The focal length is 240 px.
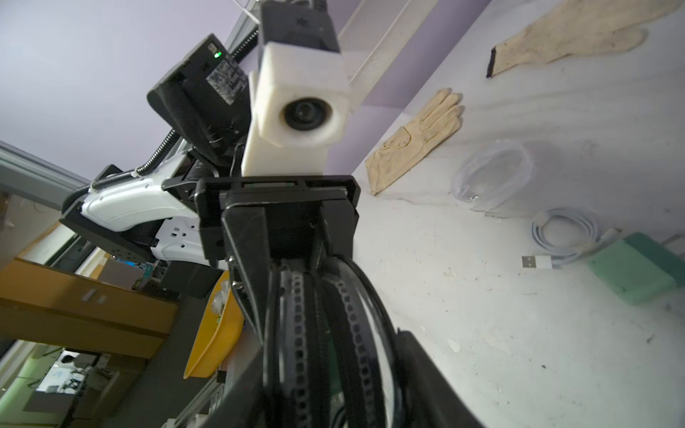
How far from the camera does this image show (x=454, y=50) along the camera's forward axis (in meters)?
0.586

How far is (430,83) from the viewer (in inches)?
23.50

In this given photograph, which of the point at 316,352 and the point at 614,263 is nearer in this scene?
the point at 316,352

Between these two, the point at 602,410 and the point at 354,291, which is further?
the point at 602,410

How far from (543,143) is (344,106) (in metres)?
0.362

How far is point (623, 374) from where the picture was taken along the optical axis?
199 mm

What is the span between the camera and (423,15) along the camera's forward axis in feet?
1.511

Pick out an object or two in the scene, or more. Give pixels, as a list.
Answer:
- mint-green adapter (633, 274)
- clear case (492, 177)
- cable (563, 237)

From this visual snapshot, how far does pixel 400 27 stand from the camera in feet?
1.471

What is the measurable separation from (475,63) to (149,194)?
0.618 m

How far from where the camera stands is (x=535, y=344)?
0.807 feet

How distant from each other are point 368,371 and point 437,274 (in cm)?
32.3

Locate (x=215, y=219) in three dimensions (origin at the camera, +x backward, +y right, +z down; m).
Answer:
(-0.150, -0.076, 0.006)

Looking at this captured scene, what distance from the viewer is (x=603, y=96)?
300 mm

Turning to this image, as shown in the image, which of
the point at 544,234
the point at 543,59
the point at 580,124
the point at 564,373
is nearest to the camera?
the point at 564,373

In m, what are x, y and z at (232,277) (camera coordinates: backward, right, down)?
(-0.152, -0.067, 0.040)

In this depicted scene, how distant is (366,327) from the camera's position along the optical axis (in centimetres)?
7.8

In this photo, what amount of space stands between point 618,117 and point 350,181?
34.6 cm
